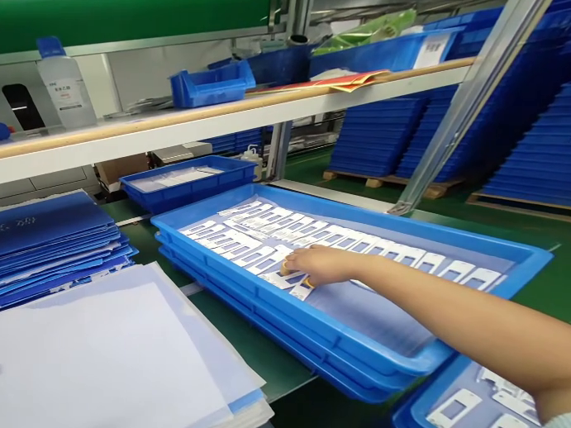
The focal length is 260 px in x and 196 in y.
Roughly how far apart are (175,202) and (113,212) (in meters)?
0.627

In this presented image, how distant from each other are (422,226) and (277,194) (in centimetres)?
31.4

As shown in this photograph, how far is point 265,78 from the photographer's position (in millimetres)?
867

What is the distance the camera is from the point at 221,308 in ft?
1.895

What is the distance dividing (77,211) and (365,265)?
672mm

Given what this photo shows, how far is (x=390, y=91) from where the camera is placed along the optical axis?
73.2 centimetres

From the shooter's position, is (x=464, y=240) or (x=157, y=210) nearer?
(x=464, y=240)

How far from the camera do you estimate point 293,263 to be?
49.4cm

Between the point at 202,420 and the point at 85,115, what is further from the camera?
the point at 85,115

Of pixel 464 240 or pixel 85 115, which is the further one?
pixel 464 240

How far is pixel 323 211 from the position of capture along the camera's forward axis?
777mm

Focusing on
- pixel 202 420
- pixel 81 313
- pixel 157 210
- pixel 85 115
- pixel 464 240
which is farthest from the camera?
pixel 157 210

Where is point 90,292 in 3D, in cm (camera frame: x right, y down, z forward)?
(-34.9, 20.0, 39.0)

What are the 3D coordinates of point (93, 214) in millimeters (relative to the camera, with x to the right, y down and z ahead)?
(-482, -14, 576)

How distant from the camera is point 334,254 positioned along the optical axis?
473mm

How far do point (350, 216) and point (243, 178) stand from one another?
25.48 inches

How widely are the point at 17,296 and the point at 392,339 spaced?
724mm

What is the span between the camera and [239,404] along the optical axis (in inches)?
12.01

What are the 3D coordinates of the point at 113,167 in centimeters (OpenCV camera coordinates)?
(-82.2, -34.9, 116.8)

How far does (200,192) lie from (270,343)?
805 mm

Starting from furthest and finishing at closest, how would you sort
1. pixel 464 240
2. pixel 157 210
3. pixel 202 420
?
pixel 157 210 → pixel 464 240 → pixel 202 420

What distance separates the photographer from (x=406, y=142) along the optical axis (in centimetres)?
301.9

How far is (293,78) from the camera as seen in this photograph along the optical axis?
33.84 inches
